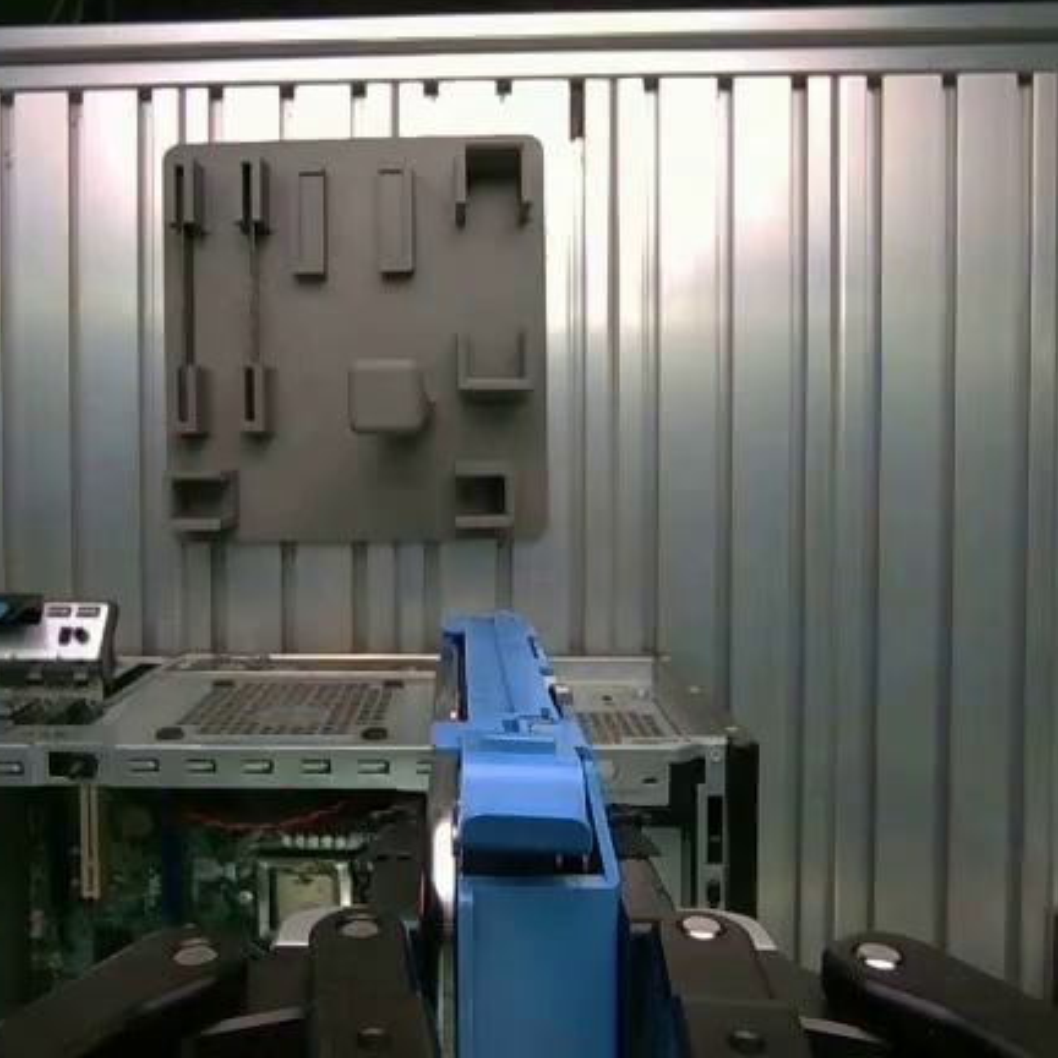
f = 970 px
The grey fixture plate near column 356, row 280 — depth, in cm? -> 52.1 cm.
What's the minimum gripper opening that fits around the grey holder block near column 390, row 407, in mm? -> 31 mm.
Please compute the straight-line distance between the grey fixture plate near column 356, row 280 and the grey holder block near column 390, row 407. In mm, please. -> 158 mm.
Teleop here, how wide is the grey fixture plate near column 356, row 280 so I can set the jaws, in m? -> 0.203 m.
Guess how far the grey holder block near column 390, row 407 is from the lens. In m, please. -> 0.386 m.
